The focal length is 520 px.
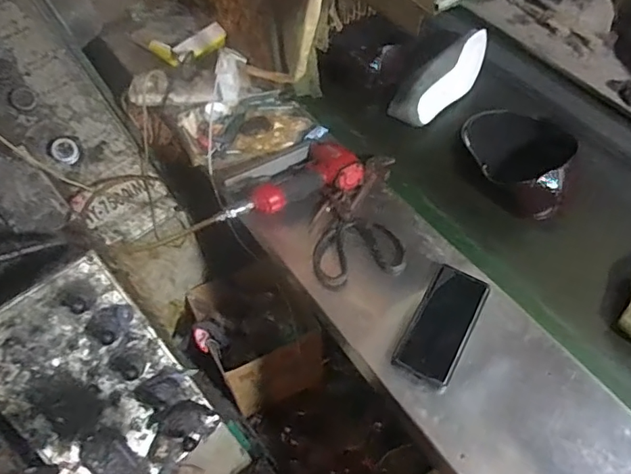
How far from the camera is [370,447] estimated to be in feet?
4.756

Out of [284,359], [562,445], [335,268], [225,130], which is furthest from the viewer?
[284,359]

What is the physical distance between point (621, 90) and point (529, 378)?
619mm

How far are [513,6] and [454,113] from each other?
0.349 m

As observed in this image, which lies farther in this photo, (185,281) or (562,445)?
(185,281)

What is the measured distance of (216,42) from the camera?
3.634 feet

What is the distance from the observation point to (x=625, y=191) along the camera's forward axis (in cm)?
84.3

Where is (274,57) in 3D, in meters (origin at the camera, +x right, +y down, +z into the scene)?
(-0.076, -0.334, 0.971)

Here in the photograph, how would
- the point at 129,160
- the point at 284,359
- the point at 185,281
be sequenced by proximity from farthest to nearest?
the point at 284,359, the point at 185,281, the point at 129,160

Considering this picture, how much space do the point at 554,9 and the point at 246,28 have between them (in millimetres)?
656

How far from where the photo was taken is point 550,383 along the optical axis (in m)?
0.666

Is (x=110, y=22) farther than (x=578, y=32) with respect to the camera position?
Yes

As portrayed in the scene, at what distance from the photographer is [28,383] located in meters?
0.800

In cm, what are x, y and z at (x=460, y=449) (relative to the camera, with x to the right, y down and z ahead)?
(17.5, 25.6, 62.0)

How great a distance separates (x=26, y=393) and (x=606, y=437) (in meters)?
0.811

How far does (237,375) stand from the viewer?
50.50 inches

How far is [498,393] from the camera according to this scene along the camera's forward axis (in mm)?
661

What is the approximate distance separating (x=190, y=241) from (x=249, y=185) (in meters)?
0.458

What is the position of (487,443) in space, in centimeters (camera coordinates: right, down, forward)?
(21.1, 25.3, 62.9)

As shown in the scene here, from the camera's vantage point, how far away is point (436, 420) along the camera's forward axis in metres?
0.652

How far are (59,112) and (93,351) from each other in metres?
0.614

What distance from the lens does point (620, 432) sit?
62.2 centimetres
